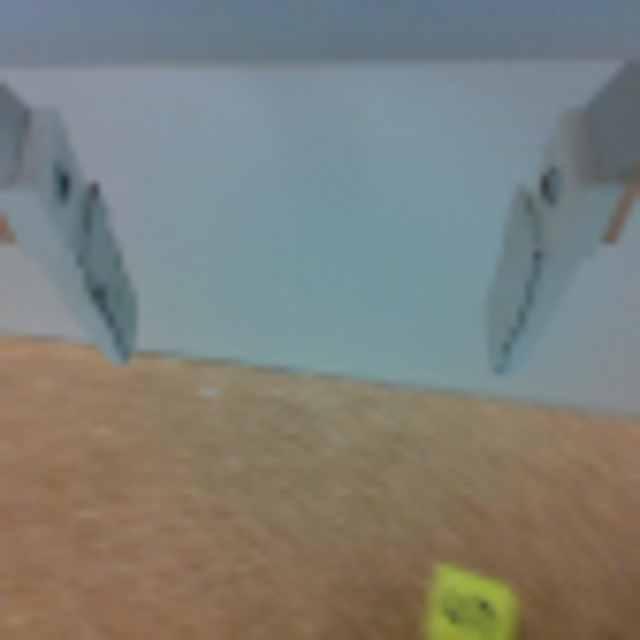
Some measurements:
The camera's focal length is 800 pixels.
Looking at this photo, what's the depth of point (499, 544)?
Estimated at 41.0 centimetres.
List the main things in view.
Two gripper fingers, a yellow block with dark markings, a brown surface, a pale blue-grey background
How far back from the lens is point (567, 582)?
Maybe 39.9 centimetres.
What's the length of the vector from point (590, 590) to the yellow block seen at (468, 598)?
Roughly 7.8 centimetres.
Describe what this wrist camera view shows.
Two grey gripper fingers reach in from the left and right sides, with nothing held between them. Below is a brown, wood-like surface with a bright yellow block near the bottom edge, and behind it is a plain pale blue-grey area. The picture is rather blurry.
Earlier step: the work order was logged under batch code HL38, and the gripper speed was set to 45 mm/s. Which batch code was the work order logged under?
The work order was logged under batch code HL38.
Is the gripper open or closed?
The gripper is open, with its fingers wide apart.
